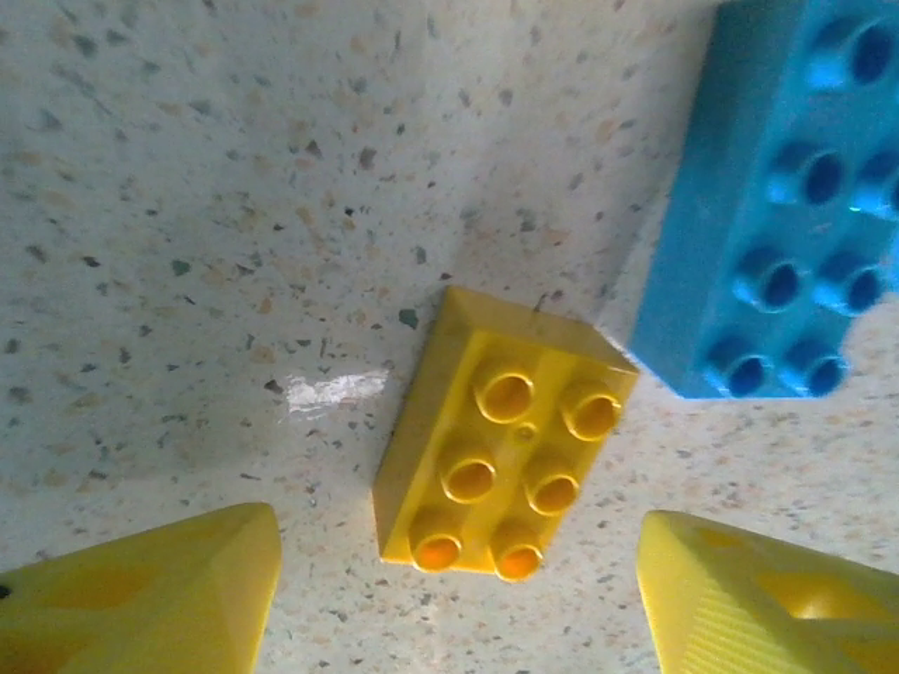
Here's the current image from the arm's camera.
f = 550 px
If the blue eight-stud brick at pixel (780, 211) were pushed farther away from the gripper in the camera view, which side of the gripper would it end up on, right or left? right
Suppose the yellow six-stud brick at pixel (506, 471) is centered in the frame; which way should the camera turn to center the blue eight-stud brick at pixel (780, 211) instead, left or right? right
